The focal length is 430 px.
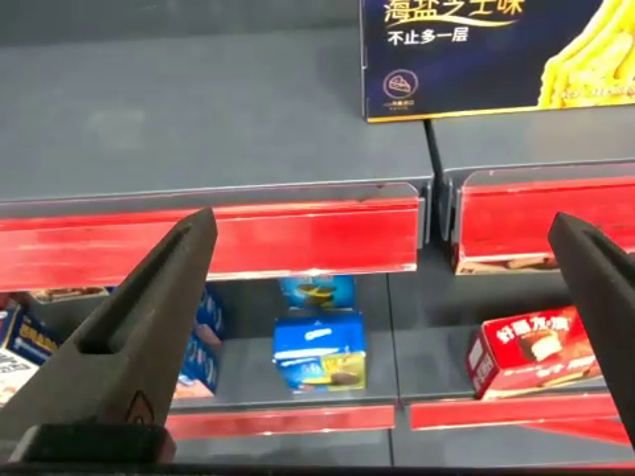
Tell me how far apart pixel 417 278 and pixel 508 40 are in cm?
45.7

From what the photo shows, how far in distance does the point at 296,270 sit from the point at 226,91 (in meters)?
0.114

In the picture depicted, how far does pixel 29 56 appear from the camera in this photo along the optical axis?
29.4cm

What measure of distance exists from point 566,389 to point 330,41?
493 mm

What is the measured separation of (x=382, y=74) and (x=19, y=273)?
207 mm

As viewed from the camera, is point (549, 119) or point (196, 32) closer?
point (549, 119)

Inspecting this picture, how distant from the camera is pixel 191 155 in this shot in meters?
0.228

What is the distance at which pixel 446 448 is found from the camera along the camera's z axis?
570mm

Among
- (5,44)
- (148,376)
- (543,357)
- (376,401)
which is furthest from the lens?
(376,401)

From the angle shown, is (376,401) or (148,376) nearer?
(148,376)

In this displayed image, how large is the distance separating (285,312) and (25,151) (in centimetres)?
40.6

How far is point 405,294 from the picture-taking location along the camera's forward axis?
60.6 cm

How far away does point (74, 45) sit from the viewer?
0.973 ft

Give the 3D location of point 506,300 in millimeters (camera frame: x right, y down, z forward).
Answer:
(262, 87, 579)

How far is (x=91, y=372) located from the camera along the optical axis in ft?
0.246

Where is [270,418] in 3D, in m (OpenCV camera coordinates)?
(-0.058, 0.227, 0.549)

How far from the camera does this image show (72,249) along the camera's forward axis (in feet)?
0.729

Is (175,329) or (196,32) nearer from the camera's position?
(175,329)

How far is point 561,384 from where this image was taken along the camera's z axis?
498 mm

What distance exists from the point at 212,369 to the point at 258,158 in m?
0.406

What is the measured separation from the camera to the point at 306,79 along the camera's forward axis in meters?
0.253

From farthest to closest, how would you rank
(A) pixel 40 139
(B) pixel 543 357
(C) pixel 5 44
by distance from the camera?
1. (B) pixel 543 357
2. (C) pixel 5 44
3. (A) pixel 40 139

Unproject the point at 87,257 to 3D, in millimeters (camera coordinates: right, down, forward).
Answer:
(-113, 10, 225)
